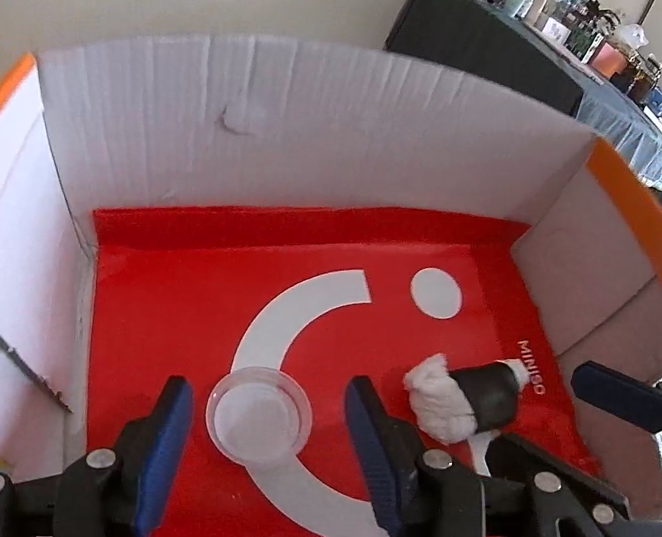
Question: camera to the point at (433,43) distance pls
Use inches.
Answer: around 37.9 in

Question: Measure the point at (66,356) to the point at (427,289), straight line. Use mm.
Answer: around 184 mm

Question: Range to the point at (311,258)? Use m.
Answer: around 0.204 m

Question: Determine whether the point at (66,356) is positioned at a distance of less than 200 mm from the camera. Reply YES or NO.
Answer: YES

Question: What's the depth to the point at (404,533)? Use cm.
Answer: around 6.3 cm

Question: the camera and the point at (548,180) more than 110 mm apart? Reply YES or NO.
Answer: YES

